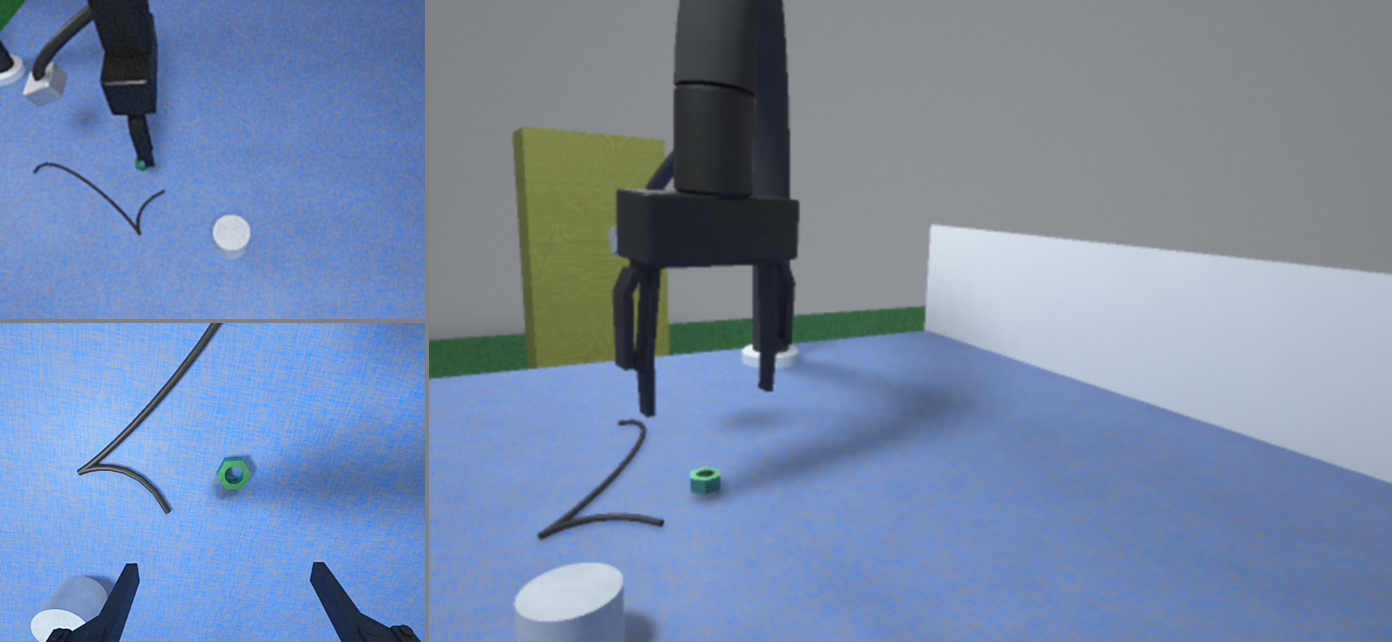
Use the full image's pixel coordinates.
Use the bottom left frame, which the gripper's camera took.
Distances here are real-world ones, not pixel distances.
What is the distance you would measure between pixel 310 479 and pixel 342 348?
109 mm

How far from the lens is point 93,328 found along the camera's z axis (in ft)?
0.59

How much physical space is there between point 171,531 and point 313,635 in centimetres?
22.1

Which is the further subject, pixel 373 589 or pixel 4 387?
pixel 373 589

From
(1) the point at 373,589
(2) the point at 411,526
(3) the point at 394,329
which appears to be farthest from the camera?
(1) the point at 373,589

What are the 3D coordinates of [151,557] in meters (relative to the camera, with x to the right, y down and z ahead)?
(-0.064, 0.078, 0.254)

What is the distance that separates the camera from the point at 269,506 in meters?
0.23

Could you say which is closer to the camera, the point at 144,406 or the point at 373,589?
the point at 144,406

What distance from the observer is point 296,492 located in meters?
0.23

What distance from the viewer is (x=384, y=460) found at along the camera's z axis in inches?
8.67

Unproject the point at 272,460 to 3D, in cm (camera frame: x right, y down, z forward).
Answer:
(5.4, -2.0, 21.9)

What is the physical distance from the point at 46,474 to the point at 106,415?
8.1 cm

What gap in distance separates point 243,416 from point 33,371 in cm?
17.1

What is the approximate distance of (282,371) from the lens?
0.19 m

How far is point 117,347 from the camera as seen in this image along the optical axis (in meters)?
0.19

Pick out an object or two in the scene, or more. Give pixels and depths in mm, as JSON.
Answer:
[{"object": "nut", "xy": [236, 481], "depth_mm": 217}, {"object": "cylinder", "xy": [69, 606], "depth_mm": 226}]

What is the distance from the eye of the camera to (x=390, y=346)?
0.19m

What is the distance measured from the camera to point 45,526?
239 millimetres
